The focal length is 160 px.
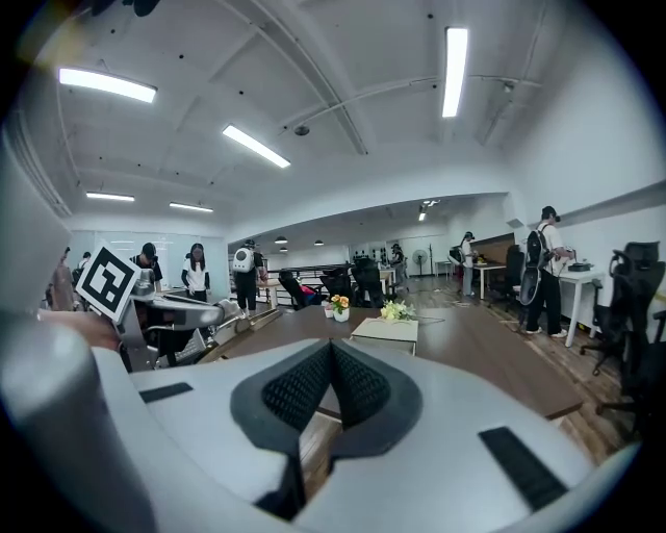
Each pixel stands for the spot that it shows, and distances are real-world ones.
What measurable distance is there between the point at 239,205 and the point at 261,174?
1.771 metres

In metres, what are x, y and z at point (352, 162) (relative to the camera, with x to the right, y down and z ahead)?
(0.364, -2.137, 3.050)

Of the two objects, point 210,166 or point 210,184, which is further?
point 210,184

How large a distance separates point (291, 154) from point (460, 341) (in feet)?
13.098

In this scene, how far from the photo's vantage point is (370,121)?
6.920ft

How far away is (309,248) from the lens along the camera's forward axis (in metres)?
5.118

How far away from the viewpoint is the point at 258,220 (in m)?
4.326

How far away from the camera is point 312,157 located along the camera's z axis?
10.541ft

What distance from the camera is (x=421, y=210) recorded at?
4523 millimetres

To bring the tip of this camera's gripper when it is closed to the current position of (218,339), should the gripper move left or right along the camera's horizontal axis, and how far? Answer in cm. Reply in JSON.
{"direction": "left", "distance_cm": 15.1}

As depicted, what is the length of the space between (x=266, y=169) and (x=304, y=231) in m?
2.269

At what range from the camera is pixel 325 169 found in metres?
3.315

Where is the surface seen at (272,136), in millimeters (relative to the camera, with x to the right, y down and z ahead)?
(-1224, -2418, 2436)

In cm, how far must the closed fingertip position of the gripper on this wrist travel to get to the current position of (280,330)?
78.1

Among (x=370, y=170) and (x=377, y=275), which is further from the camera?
(x=370, y=170)

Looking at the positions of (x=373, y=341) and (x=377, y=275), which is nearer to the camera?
(x=373, y=341)

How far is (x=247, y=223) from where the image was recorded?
4.568 m

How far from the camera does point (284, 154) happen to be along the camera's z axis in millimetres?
3006

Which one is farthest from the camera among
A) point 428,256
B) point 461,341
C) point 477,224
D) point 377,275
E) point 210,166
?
point 428,256

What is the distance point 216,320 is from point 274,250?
564.1 cm

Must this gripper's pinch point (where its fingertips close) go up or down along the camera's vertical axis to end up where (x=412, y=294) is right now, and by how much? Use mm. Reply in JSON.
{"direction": "down", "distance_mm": 838}

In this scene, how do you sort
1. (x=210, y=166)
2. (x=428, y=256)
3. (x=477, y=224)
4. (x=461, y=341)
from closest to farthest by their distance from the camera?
(x=461, y=341) → (x=210, y=166) → (x=477, y=224) → (x=428, y=256)

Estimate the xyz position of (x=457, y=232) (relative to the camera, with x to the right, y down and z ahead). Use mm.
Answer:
(3862, -922, 4191)

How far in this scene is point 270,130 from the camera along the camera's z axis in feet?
7.439

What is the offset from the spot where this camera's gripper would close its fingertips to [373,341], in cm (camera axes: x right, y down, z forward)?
(14.5, 24.0, 42.1)

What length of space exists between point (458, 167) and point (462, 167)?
80 millimetres

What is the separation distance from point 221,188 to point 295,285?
4.109 metres
